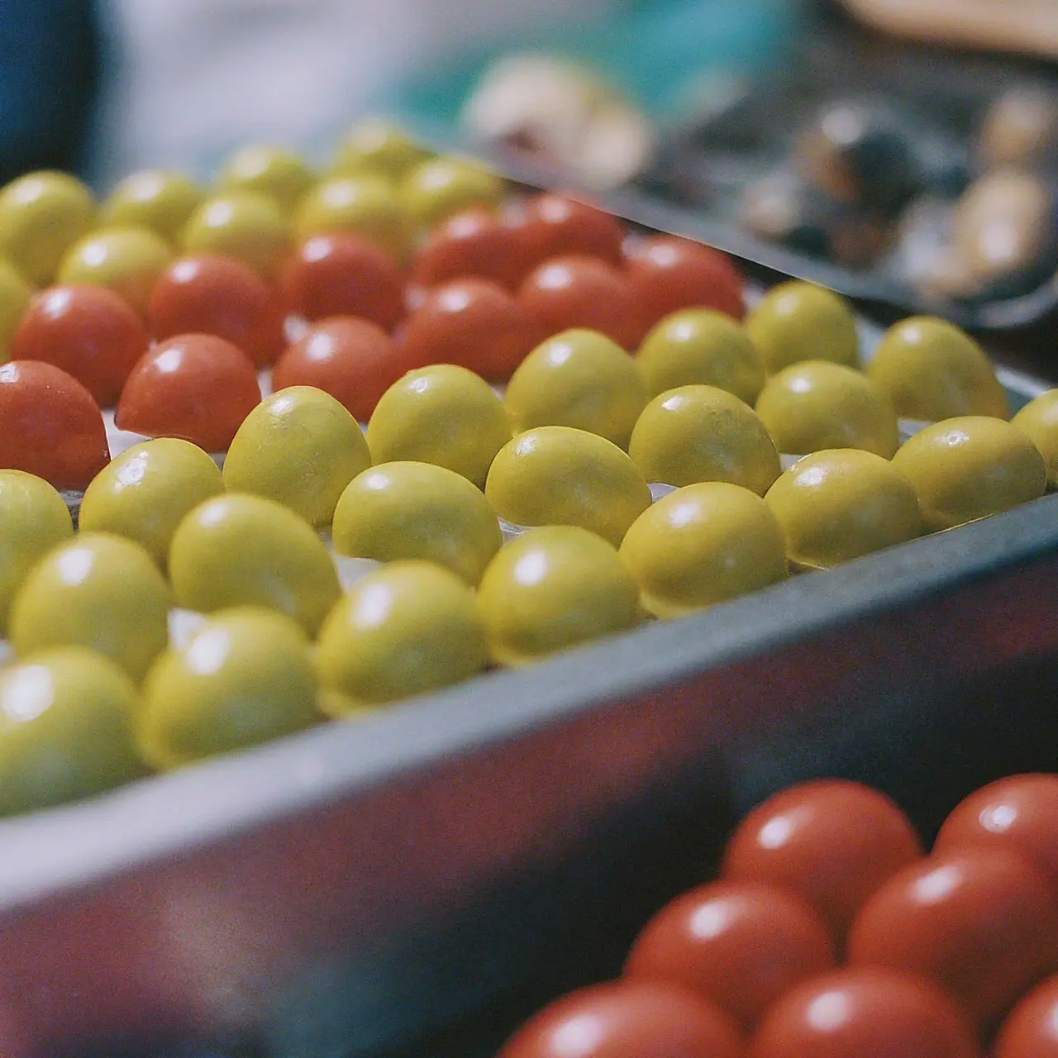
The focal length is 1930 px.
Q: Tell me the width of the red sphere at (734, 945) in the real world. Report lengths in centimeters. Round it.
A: 4 cm, roughly.
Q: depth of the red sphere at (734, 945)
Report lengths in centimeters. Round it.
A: It's about 36 cm away.
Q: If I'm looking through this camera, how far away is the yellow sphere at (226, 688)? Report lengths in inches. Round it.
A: Somewhere near 15 in.
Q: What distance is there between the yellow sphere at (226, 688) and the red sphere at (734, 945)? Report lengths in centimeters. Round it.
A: Approximately 11 cm.
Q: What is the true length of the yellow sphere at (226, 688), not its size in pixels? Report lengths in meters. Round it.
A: around 0.04 m
